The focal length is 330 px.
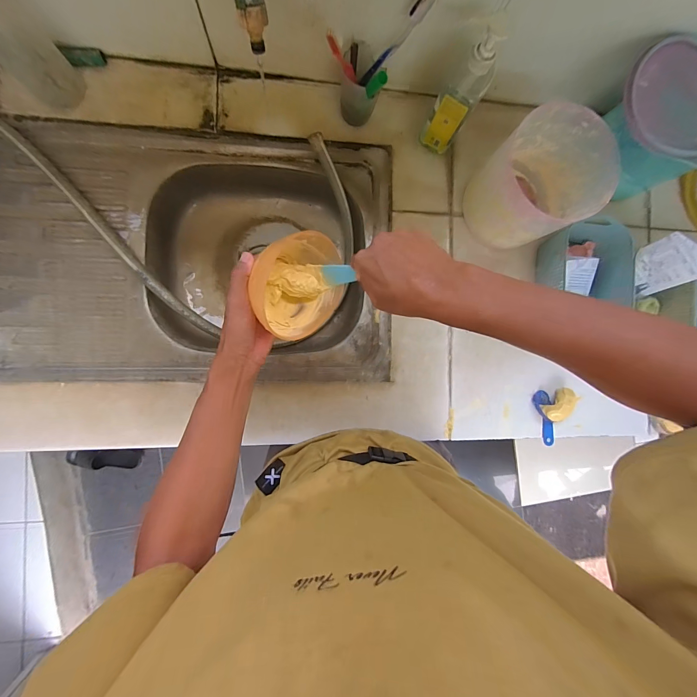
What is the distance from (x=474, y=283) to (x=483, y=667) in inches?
9.64

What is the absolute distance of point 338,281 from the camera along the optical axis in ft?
1.398

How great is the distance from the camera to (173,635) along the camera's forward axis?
22.8cm

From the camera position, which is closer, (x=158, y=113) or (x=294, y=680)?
(x=294, y=680)

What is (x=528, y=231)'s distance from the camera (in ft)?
1.597

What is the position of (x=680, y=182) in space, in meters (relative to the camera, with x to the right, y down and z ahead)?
(0.628, -0.314, 0.628)

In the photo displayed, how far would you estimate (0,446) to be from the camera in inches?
19.41

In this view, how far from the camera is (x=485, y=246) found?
1.944 ft

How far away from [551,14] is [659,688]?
0.756 meters

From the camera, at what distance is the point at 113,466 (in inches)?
49.30

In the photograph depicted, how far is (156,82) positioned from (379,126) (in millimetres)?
357

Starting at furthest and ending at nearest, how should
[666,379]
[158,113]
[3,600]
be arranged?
[3,600], [158,113], [666,379]

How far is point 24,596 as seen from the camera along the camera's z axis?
108.2 centimetres

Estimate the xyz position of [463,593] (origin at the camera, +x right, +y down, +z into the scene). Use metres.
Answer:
(0.069, 0.148, 0.200)

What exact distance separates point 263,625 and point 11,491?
1401mm

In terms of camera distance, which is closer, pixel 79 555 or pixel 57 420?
pixel 57 420

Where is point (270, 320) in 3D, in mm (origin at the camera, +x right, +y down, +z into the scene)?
(-93, -34, 396)

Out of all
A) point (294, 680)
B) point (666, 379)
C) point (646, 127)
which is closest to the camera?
point (294, 680)

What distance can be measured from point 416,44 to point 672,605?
2.334 feet

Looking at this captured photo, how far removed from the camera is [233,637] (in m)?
0.208

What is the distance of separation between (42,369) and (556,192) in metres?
0.865

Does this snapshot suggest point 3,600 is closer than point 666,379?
No

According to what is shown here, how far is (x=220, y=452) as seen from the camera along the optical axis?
372 millimetres
